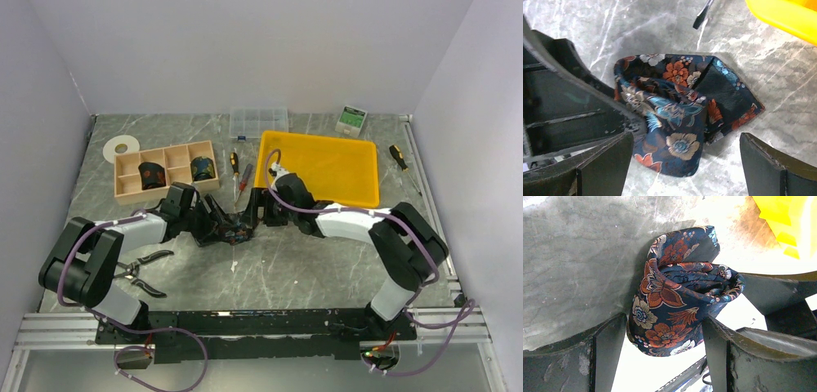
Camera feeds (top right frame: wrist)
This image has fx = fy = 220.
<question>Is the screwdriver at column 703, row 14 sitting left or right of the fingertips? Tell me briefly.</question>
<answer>To reach the screwdriver at column 703, row 14, the hand has to go right.</answer>
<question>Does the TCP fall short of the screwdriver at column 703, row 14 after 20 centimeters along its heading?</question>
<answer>No.</answer>
